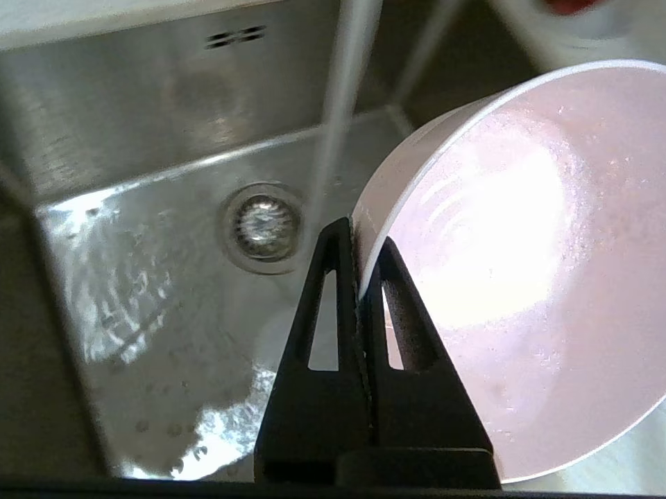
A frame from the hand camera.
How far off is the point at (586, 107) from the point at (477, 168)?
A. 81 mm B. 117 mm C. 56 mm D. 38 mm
D. 38 mm
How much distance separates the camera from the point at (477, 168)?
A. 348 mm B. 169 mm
B. 169 mm
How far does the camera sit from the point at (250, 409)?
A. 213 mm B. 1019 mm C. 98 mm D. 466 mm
D. 466 mm
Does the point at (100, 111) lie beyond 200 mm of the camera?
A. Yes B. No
A. Yes
